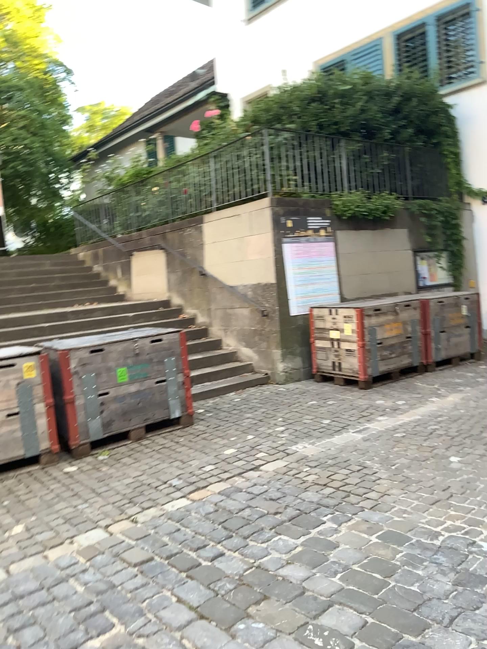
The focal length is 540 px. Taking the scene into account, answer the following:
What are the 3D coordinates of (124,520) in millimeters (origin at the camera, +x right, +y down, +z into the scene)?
(-729, 1250, 3334)

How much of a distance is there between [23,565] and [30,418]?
167 cm

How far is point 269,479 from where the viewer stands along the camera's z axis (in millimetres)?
3730

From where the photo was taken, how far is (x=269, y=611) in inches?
86.7

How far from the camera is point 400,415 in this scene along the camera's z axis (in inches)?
192

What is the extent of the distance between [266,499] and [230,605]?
113 cm

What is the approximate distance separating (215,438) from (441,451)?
6.31 feet

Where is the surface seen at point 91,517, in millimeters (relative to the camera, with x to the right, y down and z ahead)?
(-963, 1275, 3443)

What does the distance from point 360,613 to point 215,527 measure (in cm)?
114

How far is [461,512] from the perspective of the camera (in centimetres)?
284

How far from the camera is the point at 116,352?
488 centimetres

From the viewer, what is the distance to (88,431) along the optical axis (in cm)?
473

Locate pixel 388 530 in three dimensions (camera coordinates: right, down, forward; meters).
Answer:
(0.75, 1.09, 2.76)

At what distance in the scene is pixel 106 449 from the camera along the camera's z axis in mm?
4797

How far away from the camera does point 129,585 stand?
101 inches

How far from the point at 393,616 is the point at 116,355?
11.1 ft

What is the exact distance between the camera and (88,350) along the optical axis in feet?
15.6
